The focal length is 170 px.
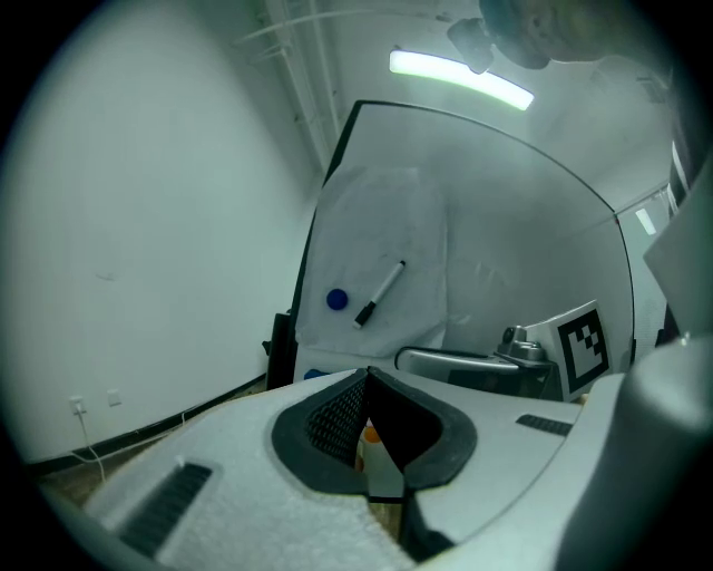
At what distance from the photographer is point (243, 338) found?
4.958ft

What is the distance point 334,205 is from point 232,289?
5.230 ft

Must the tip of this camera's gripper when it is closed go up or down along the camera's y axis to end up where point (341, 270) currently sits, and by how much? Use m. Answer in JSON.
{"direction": "up", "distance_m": 0.075}

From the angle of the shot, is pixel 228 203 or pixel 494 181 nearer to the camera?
pixel 494 181

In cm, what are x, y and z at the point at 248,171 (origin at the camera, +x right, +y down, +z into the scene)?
(-107.4, -110.2, 126.7)

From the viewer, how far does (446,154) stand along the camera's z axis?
0.903 feet

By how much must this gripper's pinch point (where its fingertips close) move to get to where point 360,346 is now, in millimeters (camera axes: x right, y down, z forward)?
(-8, 31, 113)

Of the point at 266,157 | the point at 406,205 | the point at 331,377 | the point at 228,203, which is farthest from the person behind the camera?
the point at 266,157

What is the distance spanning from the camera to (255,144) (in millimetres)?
1227

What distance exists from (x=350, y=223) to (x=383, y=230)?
5.3 cm

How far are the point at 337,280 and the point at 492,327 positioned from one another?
247mm

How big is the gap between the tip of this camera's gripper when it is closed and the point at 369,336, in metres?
0.12

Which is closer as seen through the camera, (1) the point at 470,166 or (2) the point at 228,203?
(1) the point at 470,166

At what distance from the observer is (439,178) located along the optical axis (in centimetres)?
26.3

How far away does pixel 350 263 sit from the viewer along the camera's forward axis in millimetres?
244

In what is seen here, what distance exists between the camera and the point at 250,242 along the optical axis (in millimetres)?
1486

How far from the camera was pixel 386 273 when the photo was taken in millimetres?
237

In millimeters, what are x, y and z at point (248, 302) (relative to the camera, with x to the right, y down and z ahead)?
(-1155, 184, 1559)

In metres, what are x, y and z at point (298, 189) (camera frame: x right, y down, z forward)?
(-0.867, -1.342, 2.085)

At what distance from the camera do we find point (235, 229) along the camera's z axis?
1.29 m

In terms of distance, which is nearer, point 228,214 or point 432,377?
point 432,377

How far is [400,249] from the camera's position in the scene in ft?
0.79

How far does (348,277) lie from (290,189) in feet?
7.46

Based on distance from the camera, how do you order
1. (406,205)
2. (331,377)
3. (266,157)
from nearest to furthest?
(331,377), (406,205), (266,157)

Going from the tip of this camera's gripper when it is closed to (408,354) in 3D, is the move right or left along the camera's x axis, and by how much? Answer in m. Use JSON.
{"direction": "right", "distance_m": 0.033}

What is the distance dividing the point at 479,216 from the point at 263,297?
2.03 m

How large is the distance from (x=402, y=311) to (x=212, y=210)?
1611 mm
